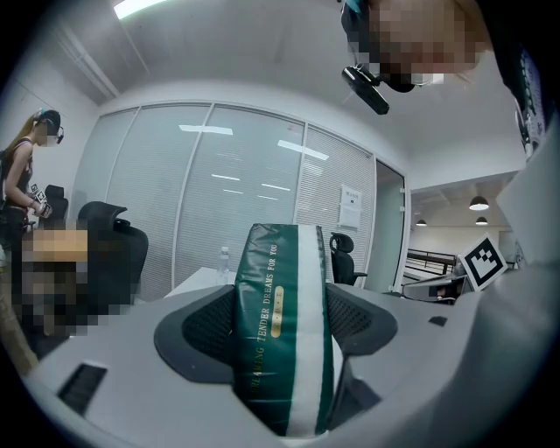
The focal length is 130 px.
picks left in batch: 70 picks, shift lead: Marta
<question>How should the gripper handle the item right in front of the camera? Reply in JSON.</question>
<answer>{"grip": "gentle, even pressure on both sides", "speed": "slow", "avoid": "squeezing hard or puncturing the wrapper"}</answer>
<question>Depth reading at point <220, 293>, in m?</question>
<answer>about 0.07 meters</answer>
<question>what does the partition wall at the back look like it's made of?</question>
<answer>Framed glass panels</answer>
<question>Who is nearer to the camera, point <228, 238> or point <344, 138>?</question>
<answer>point <228, 238></answer>
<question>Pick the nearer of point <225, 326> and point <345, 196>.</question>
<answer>point <225, 326></answer>
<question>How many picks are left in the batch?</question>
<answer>There are 70 picks left in the batch.</answer>
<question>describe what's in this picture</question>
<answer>A fisheye wrist view of an office with a green and white pack up close, black office chairs behind it, and people wearing headgear at the left and upper right.</answer>
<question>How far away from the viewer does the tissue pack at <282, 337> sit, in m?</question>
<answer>about 0.06 meters</answer>
